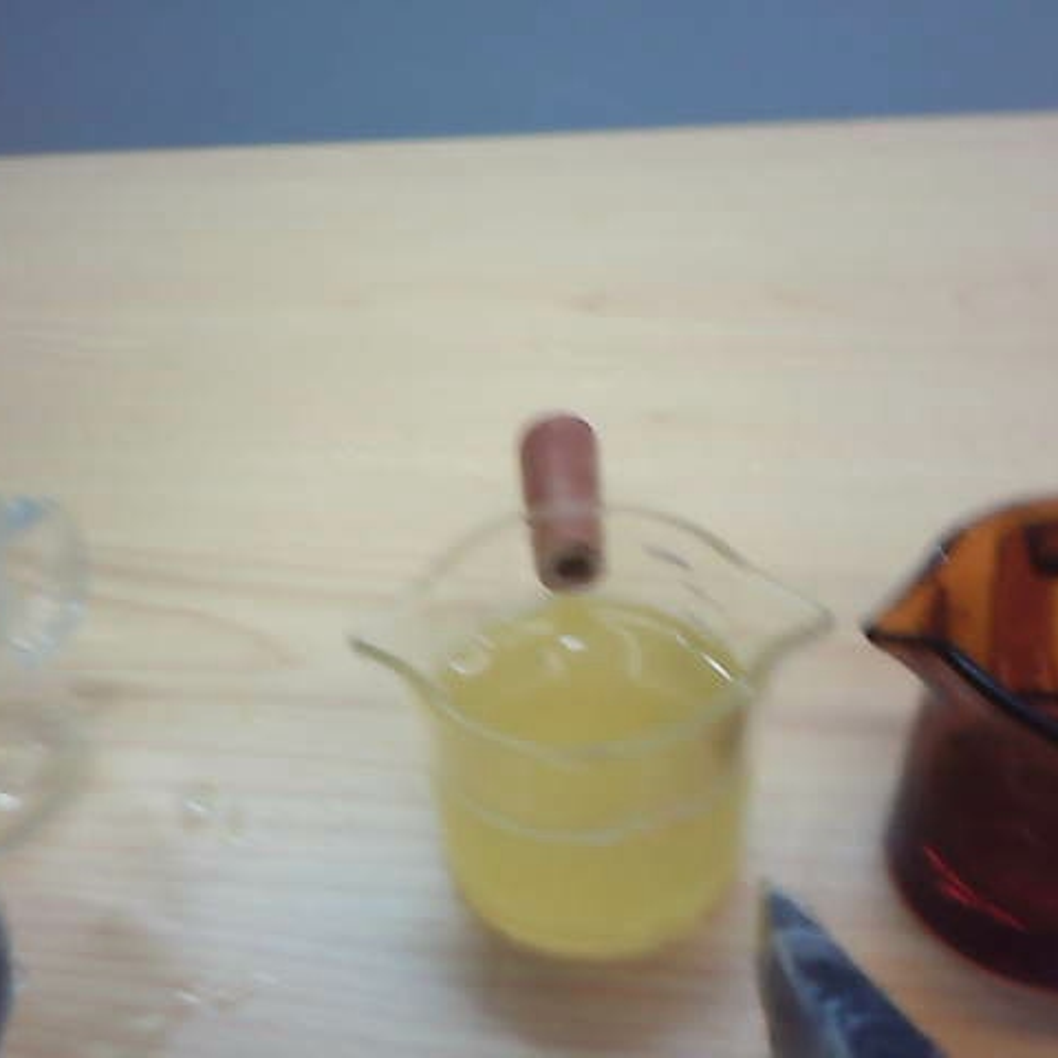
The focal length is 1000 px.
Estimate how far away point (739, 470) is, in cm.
28.0
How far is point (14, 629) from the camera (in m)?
0.256
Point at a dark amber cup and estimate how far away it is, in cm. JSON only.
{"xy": [1037, 748], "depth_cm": 13.0}
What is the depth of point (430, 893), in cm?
18.5
